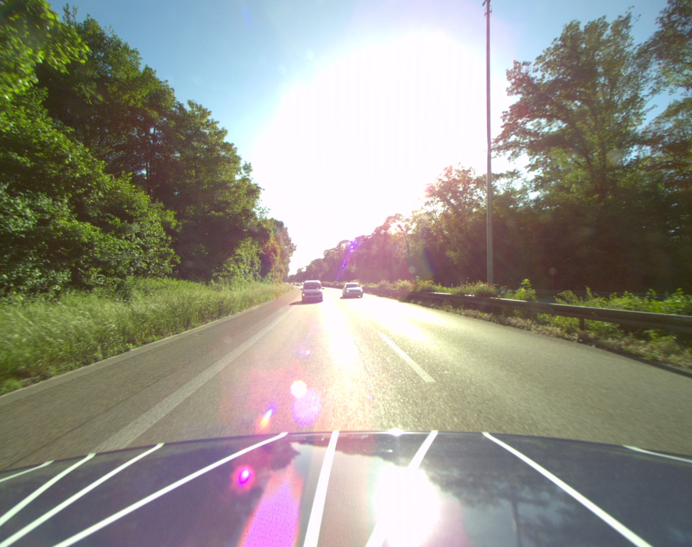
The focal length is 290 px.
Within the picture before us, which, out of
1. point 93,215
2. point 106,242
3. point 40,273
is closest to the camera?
point 40,273

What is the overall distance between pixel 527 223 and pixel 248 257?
3247cm

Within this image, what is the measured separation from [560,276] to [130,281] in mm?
35298

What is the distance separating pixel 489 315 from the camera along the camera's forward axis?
11.6 m

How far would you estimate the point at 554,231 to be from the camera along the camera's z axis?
95.1 feet

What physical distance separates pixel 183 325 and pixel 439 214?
73.5 meters

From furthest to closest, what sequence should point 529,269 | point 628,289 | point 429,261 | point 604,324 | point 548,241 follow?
1. point 429,261
2. point 529,269
3. point 548,241
4. point 628,289
5. point 604,324

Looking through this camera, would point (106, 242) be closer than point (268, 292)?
Yes

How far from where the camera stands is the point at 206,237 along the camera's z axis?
2373 centimetres

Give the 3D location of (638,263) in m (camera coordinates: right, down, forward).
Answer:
(22.85, -0.69, 23.80)

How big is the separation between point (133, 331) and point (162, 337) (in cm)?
118

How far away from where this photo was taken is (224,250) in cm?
2488

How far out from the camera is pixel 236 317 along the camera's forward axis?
48.3 ft

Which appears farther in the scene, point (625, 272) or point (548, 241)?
point (548, 241)

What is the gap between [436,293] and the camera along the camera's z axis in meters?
18.2

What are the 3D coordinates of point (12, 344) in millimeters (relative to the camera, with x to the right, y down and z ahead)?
(-5914, 1250, 4905)

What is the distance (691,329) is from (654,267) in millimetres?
22835

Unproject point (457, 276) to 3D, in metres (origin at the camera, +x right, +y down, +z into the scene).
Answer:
(18.45, 0.51, 49.53)

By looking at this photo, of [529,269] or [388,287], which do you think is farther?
[529,269]

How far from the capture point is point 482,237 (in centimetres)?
4265

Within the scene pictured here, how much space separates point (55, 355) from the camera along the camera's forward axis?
18.0 feet

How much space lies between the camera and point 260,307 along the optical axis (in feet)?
66.8

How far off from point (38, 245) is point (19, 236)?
0.55m
